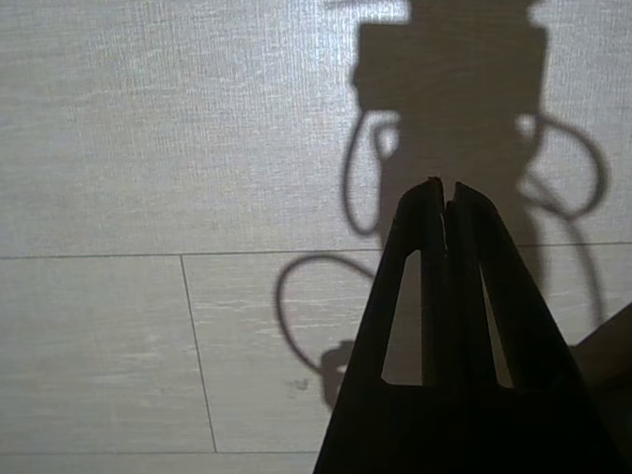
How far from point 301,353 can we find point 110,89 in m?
0.254

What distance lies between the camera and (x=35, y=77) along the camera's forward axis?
1.531 ft

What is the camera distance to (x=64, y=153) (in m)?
0.486

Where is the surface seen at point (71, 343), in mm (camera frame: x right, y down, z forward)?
(-207, 91, 551)

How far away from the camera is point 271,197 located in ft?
1.561

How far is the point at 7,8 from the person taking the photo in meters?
0.451

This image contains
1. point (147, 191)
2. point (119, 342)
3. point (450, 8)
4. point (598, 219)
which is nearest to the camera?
point (450, 8)

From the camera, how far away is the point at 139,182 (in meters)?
0.486

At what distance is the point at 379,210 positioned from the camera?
469 millimetres

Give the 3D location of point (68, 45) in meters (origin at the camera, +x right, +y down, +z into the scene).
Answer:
(-0.173, -0.135, 0.454)

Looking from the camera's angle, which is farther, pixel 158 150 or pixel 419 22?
pixel 158 150

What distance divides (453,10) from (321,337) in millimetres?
277

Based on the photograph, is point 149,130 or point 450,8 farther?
point 149,130

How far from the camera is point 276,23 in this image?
427 millimetres

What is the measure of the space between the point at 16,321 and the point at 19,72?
0.211m

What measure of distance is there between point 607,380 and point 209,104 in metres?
0.394

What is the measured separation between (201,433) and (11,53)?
34.6 cm

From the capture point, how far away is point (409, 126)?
44.1 centimetres

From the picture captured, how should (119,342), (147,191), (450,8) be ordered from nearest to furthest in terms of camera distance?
(450,8) < (147,191) < (119,342)

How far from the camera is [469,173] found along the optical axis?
17.66 inches

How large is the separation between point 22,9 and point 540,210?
39.8 cm

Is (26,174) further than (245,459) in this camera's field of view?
No

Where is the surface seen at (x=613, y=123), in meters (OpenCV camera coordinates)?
(0.215, -0.082, 0.420)
